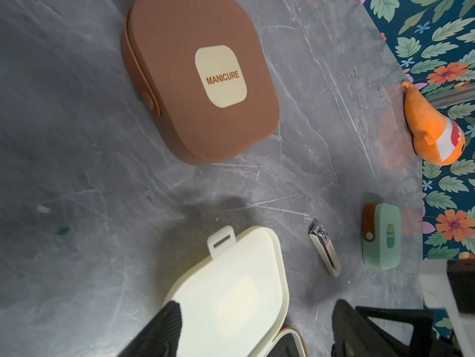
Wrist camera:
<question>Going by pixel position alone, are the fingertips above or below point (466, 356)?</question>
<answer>Above.</answer>
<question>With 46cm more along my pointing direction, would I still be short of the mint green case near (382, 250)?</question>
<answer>No.</answer>
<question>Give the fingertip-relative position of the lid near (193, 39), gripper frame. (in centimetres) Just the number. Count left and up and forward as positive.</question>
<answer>[4.6, 10.9, 11.3]</answer>
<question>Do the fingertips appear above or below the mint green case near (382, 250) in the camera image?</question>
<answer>Below.</answer>
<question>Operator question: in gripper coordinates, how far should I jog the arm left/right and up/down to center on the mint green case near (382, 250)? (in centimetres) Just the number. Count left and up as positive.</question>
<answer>[-20.4, -15.7]</answer>
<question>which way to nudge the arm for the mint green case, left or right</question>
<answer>right</answer>
